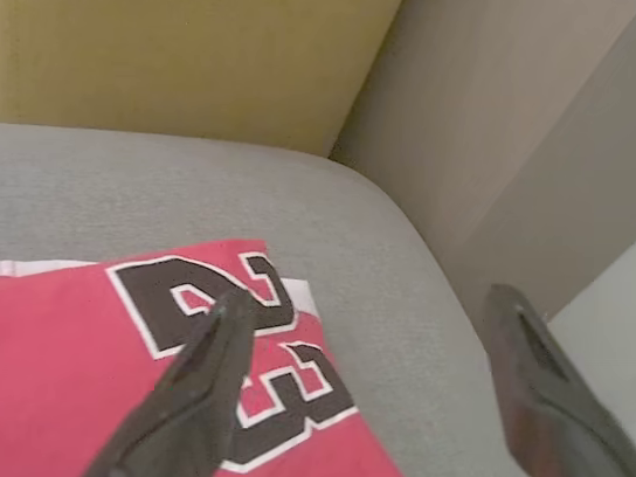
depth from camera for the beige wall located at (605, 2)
32.2cm

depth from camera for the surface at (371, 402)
30.3cm

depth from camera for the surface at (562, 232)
46.8cm

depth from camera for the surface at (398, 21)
50.2cm

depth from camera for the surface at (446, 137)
45.6cm

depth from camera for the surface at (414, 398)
31.8cm

